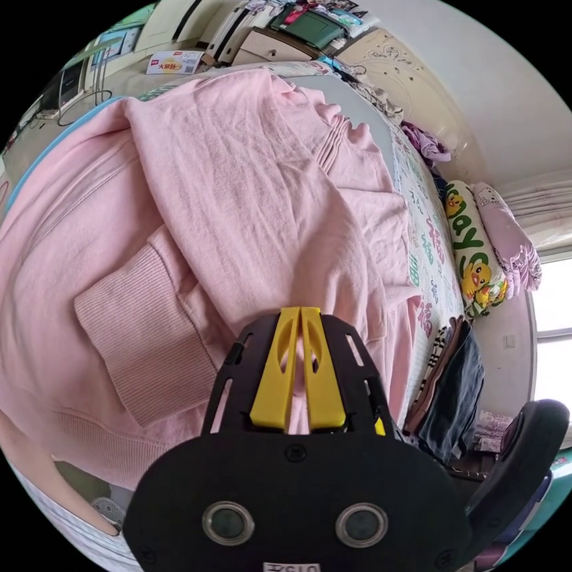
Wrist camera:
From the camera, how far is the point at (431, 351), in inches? Approx. 13.7 in
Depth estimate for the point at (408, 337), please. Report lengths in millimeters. Approx. 261 mm
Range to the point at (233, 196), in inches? Approx. 5.6 in
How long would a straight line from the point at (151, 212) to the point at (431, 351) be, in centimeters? Approx. 54.3 cm
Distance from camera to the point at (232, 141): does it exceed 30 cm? No
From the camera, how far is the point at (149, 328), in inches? Approx. 3.7 in
